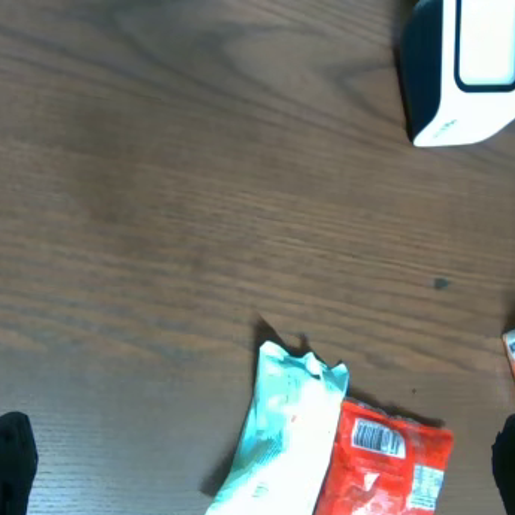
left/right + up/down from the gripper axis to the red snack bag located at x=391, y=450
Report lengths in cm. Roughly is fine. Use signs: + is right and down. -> 10, 21
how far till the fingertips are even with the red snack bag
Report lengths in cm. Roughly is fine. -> 20
